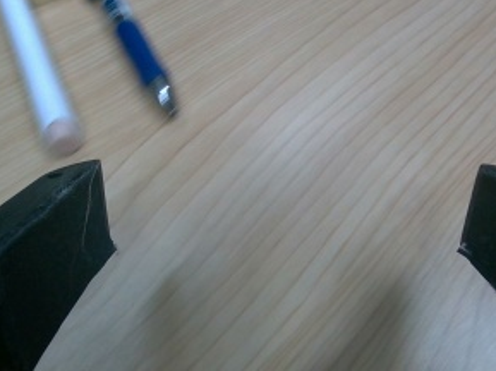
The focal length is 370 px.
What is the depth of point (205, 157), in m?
0.138
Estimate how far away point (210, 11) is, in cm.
18.1
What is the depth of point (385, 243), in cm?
11.9
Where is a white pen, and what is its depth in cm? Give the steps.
Pixel: (62, 136)
Edge pixels: (17, 60), (46, 50)
Size in the image = sqrt((46 - 17)**2 + (60 - 50)**2) = 31 px
Real size ~ 1.2 cm
Depth = focal length * real size / size in the image = 370 * 1.2 / 31 = 14.3 cm
